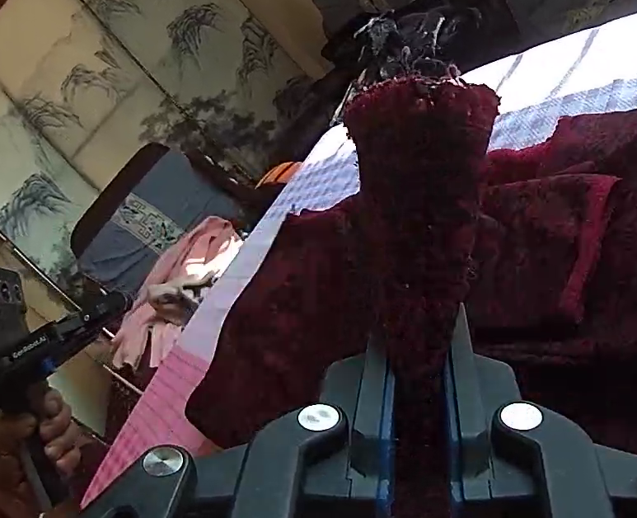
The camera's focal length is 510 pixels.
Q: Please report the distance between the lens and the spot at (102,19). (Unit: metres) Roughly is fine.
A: 1.75 m
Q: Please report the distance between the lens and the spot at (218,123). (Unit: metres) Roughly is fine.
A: 2.02 m
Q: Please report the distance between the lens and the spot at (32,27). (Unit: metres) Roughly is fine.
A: 1.66 m
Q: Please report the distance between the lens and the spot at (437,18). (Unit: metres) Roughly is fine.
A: 1.02 m
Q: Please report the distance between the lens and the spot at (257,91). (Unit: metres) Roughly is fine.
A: 2.05 m
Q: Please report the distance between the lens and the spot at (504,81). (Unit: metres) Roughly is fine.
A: 0.52 m
